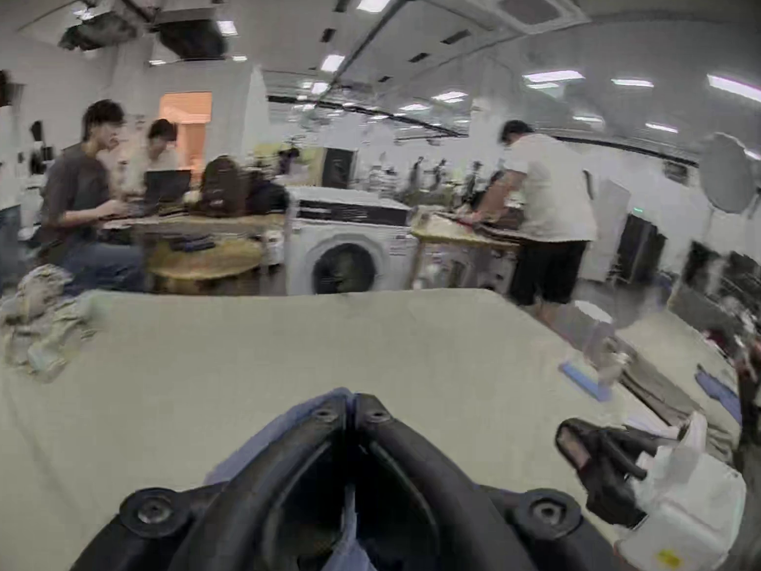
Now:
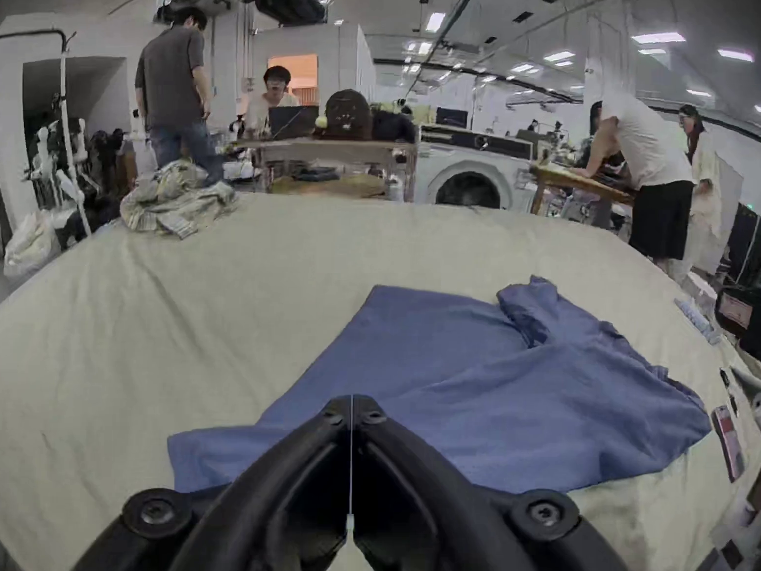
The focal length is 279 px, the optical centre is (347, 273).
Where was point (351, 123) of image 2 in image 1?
[224, 199]
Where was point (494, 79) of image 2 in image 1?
[384, 117]
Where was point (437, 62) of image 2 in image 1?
[330, 101]
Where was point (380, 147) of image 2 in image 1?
[253, 224]
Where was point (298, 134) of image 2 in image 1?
[168, 210]
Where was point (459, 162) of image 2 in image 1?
[335, 236]
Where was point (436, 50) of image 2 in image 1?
[330, 89]
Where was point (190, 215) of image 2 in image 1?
[54, 346]
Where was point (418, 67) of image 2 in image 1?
[310, 106]
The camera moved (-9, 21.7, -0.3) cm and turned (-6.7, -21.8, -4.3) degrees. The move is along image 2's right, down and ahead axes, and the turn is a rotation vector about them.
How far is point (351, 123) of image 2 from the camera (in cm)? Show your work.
In image 1: (224, 199)
Lens distortion: too large to triangulate
Depth ≈ 121.5 cm
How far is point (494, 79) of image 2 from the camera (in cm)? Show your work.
In image 1: (384, 117)
Lens distortion: too large to triangulate
Depth ≈ 575.7 cm
